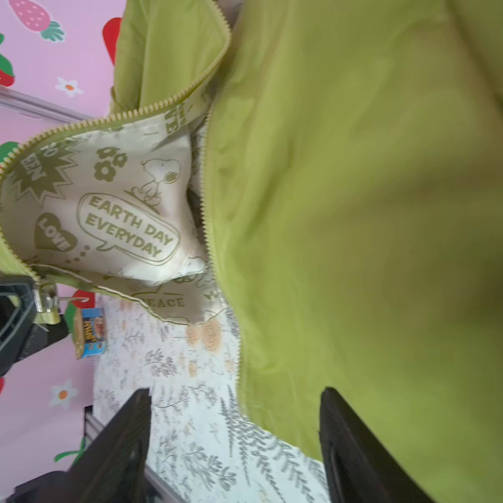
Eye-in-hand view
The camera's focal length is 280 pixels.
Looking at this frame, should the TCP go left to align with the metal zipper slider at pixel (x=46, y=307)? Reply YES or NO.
YES.
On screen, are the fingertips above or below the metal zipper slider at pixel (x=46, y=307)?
Below.
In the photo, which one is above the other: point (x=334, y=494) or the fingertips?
The fingertips.
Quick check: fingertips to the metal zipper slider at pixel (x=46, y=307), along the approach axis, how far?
Approximately 7.9 centimetres.
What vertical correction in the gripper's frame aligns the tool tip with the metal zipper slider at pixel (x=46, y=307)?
Down by 2.2 centimetres.
